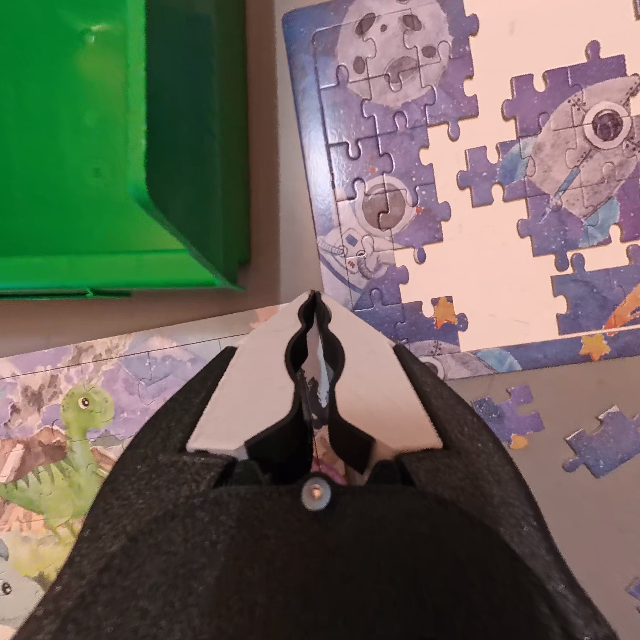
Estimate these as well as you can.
> Compute the norm of the vector from the green bin at pixel (x=86, y=156) to the spot at (x=596, y=150). I need it in centimetres. Tell me briefly.
28.3 centimeters
> Using depth, how far is the dinosaur puzzle at pixel (x=69, y=433) from the space jigsaw at pixel (x=485, y=277)? I need it in centimetres. Tell me briefly.
Just about 26.5 centimeters.
> How far away from the viewer does the dinosaur puzzle at pixel (x=69, y=433) sit? I need it in centimetres. Tell me briefly.
The dinosaur puzzle at pixel (x=69, y=433) sits about 16.9 centimeters away.
> Checking: how far is the space jigsaw at pixel (x=485, y=277) from my camera right now? I need it in centimetres. Tell me briefly.
I'd estimate 14.6 centimeters.
> In three-dimensional space, how far apart are the spot at (x=6, y=446) and the spot at (x=173, y=528)? I need it in centimetres. Tell me briefly.
The distance is about 22.1 centimeters.
> So how far away from us is the green bin at pixel (x=86, y=156) in this picture? I need it in centimetres. Tell me briefly.
Looks like 16.1 centimeters.
